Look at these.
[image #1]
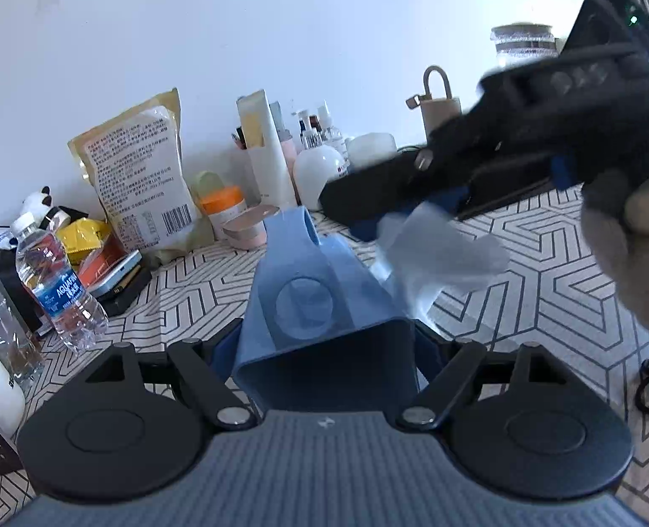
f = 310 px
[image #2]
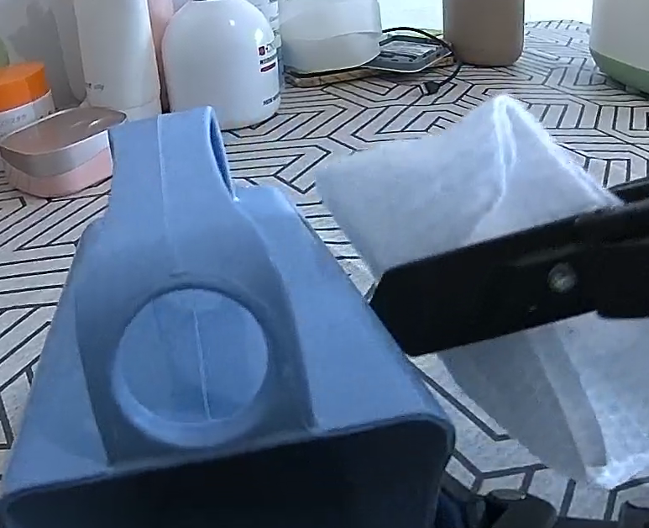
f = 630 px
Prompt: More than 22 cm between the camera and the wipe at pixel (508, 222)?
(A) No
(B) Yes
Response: (A) No

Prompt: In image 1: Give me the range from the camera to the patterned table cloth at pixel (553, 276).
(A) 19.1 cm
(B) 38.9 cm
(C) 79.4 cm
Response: (A) 19.1 cm

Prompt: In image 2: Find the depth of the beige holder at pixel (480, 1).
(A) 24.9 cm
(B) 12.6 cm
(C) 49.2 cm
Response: (C) 49.2 cm

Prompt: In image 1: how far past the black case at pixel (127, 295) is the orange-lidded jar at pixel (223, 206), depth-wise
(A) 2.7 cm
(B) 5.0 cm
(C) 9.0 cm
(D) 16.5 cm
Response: (C) 9.0 cm

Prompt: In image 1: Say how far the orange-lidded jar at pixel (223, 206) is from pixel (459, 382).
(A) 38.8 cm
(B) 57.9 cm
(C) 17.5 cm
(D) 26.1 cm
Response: (A) 38.8 cm

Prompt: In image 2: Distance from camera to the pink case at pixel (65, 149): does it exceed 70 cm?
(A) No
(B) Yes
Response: (A) No

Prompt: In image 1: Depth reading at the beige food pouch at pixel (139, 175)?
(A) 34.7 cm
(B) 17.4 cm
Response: (A) 34.7 cm

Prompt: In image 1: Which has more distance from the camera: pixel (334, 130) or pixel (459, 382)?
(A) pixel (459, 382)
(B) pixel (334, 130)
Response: (B) pixel (334, 130)

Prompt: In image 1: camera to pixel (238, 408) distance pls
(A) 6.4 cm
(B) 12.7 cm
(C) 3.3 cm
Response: (A) 6.4 cm

